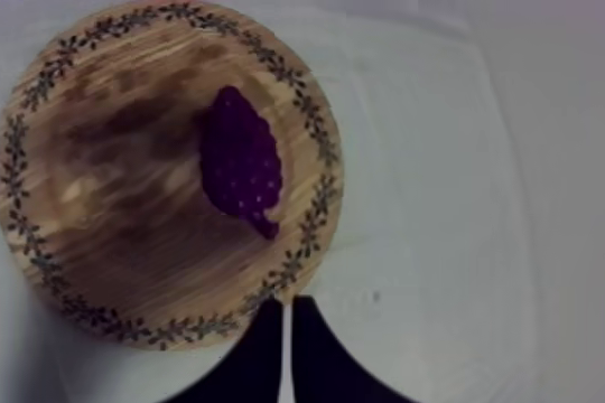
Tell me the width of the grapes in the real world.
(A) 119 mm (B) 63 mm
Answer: B
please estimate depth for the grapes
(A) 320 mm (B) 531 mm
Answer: A
